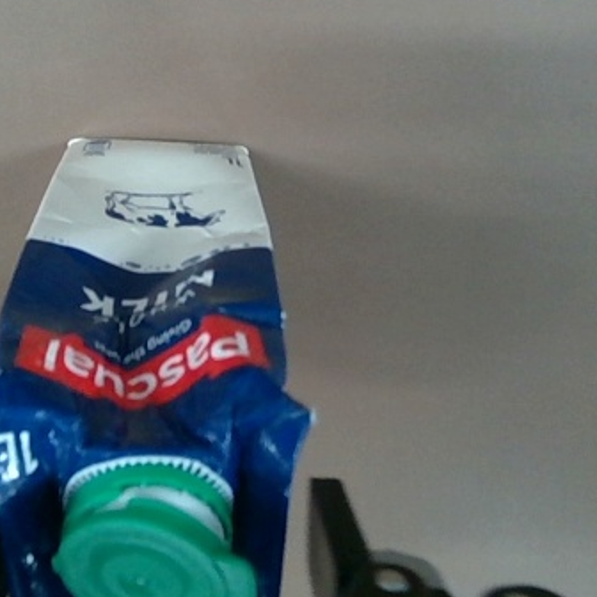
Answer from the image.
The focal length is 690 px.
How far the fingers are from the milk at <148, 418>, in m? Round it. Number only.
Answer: 0.05
